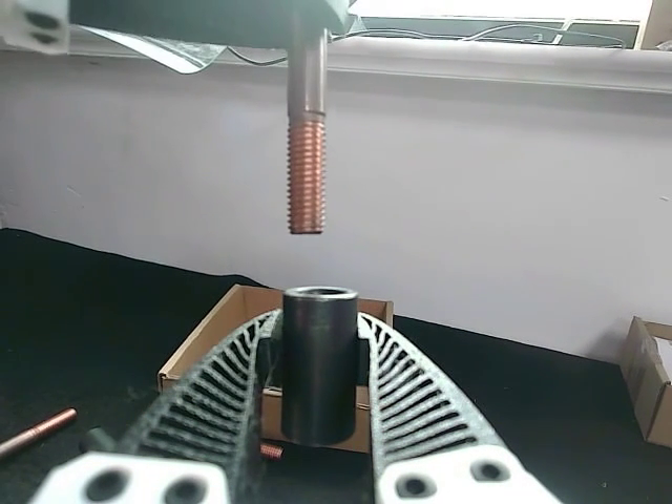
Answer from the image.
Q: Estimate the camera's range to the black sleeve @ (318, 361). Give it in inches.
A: Roughly 4.8 inches.
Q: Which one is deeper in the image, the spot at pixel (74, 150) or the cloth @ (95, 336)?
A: The spot at pixel (74, 150).
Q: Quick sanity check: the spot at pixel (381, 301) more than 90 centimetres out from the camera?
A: No.
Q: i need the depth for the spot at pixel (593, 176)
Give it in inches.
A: Roughly 16.3 inches.
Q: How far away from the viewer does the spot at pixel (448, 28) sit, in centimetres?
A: Roughly 57.4 centimetres.
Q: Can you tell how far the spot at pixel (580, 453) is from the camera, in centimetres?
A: Roughly 33.7 centimetres.
